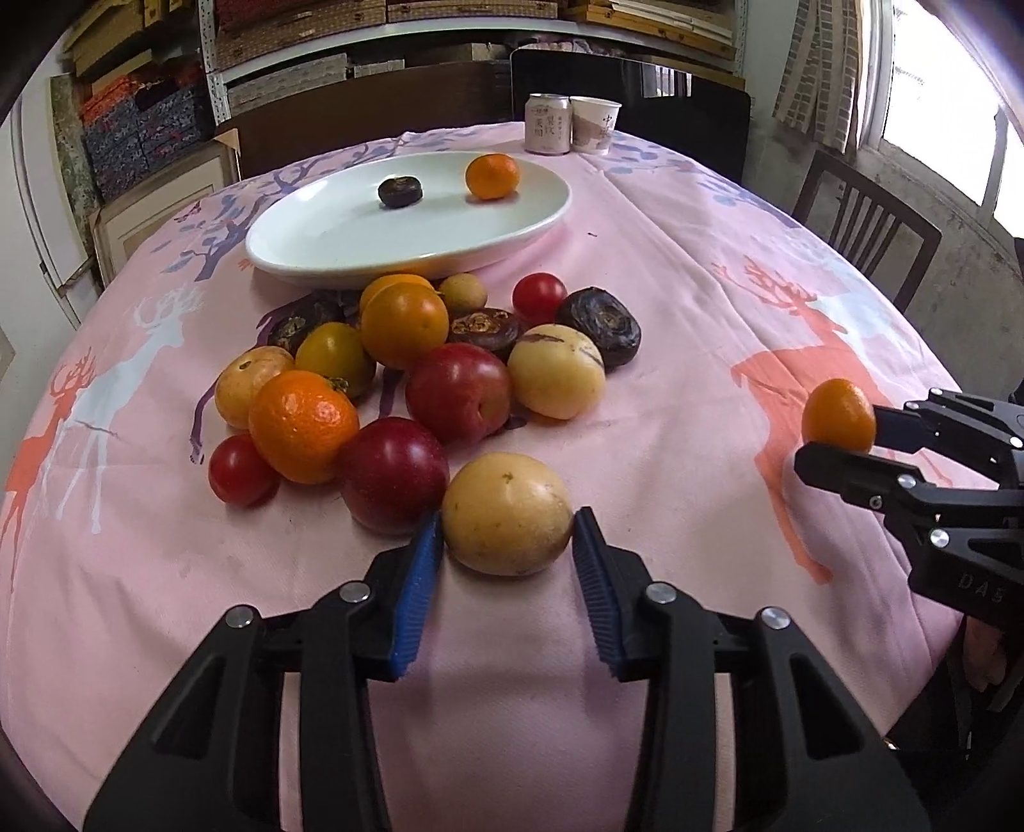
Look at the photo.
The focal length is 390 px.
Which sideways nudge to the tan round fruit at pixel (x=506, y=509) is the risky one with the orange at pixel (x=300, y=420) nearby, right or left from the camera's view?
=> left
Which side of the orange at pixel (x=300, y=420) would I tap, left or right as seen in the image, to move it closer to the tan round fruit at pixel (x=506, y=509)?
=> left
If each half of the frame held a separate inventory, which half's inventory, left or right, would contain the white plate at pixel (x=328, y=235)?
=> left
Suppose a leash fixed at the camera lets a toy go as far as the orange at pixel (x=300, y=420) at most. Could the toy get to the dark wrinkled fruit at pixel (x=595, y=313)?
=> no
